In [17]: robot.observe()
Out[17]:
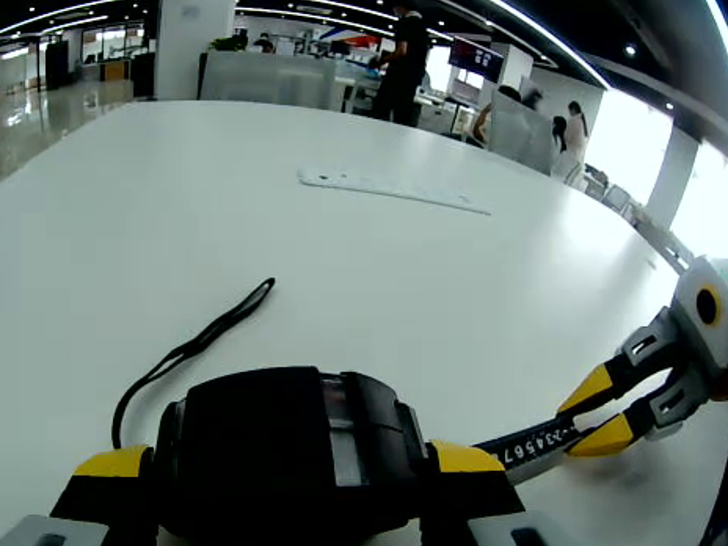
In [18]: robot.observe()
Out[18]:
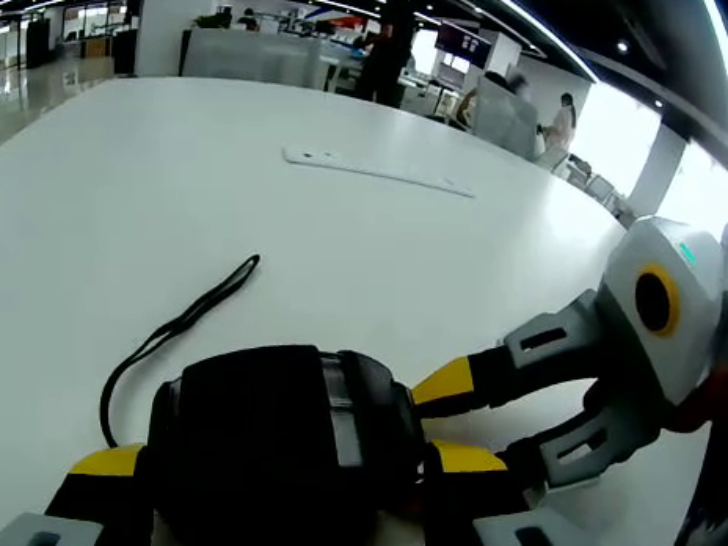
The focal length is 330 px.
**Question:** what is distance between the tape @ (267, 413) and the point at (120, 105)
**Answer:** approximately 631 millimeters

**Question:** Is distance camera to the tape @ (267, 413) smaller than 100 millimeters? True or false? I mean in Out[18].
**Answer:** true

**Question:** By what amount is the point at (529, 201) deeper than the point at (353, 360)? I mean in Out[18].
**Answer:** approximately 534 millimeters

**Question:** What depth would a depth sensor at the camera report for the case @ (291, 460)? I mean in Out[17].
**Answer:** approximately 63 millimeters

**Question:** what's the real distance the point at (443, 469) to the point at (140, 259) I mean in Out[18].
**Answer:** approximately 219 millimeters

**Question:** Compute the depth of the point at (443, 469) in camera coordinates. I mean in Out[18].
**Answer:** approximately 80 millimeters

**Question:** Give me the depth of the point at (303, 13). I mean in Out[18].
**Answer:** approximately 4653 millimeters

